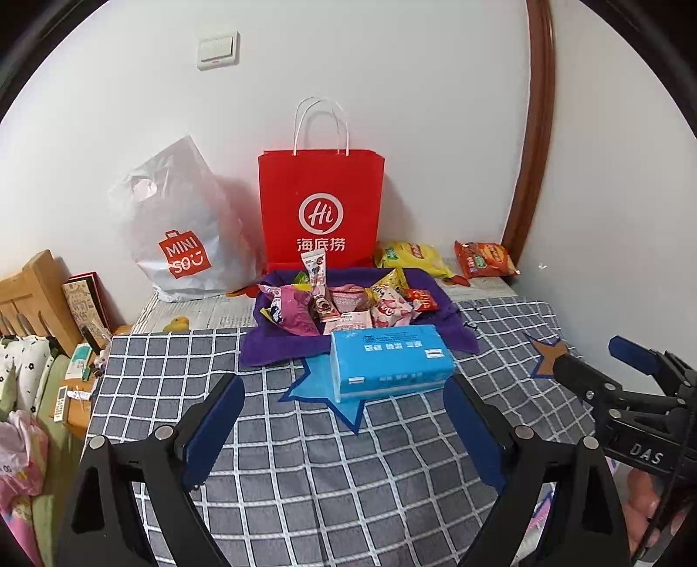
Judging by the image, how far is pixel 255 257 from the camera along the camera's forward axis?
0.544 m

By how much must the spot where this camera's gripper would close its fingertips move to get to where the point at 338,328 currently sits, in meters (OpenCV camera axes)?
(-0.008, 0.006, 0.299)

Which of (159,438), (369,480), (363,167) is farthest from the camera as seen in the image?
(363,167)

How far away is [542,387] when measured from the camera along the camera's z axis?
1.113 ft

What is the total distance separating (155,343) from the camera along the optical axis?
368 millimetres

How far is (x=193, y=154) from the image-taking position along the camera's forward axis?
349mm

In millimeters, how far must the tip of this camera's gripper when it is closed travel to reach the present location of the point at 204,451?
77

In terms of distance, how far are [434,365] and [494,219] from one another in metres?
0.577

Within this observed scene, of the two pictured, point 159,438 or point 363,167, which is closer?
point 159,438

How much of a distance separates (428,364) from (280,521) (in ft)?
0.841

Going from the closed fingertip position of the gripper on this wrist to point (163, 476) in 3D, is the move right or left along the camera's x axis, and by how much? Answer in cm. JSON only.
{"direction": "left", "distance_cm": 4.8}

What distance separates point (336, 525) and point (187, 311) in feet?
1.492

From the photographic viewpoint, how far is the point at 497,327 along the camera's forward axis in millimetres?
468

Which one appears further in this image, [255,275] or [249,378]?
[255,275]

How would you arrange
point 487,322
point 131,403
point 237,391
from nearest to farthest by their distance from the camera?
point 237,391 < point 131,403 < point 487,322

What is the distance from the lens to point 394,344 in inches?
13.54

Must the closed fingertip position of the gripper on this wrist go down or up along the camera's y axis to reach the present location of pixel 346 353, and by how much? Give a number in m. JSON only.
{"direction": "down", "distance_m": 0.029}

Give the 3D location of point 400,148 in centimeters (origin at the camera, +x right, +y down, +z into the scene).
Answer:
(12.9, -34.7, 52.2)

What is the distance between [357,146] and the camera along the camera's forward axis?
509mm

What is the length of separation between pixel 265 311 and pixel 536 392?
0.458 meters

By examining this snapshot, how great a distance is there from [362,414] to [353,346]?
8.9cm

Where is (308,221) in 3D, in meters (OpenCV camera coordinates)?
(-0.068, -0.155, 0.494)

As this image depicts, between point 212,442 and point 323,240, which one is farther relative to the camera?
point 323,240

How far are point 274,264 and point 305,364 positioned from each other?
0.245m

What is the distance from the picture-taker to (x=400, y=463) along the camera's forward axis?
0.853ft

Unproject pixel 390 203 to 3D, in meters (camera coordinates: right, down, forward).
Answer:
(0.111, -0.239, 0.603)

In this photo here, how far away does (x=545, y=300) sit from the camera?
0.597 meters
